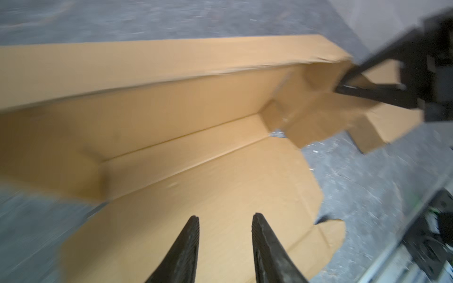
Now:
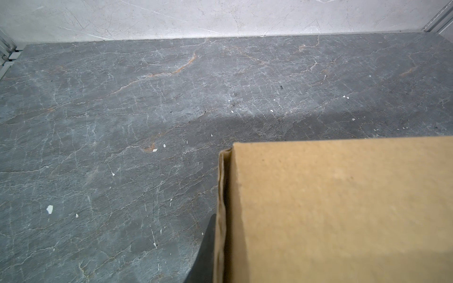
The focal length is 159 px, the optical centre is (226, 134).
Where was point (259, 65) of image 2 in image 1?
[150, 11]
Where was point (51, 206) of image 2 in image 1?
out of view
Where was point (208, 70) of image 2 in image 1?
[91, 17]
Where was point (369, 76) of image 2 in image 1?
[253, 18]
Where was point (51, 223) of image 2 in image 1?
out of view
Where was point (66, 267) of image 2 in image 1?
out of view
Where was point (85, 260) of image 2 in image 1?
out of view
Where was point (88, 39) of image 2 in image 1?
out of view
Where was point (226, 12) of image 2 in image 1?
out of view
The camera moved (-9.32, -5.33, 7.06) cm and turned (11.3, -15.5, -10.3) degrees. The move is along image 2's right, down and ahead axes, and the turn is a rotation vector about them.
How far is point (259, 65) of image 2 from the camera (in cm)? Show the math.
Match in image 1: (150, 11)
Lens distortion: small, but non-square pixels can throw off triangulation
Depth ≈ 34.8 cm
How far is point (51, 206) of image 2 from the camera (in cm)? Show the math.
Match in image 1: out of view, so can't triangulate
Depth ≈ 19.0 cm
